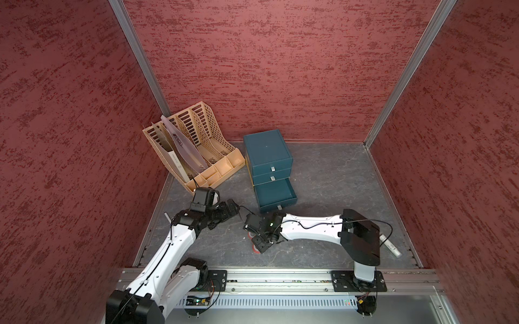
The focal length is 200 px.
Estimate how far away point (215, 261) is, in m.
0.801
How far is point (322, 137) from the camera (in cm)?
125.7
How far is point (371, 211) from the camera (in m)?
0.950
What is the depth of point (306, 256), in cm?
82.0
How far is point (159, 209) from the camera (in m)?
0.993
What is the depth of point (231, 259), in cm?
81.0
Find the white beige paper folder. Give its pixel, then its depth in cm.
(179, 163), 83.1 cm
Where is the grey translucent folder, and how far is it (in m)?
(198, 162), 1.132 m
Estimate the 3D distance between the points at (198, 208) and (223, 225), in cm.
31.3
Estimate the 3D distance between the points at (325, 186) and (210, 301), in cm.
72.0
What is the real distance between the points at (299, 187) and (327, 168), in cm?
21.7
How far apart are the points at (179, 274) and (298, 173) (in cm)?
72.2
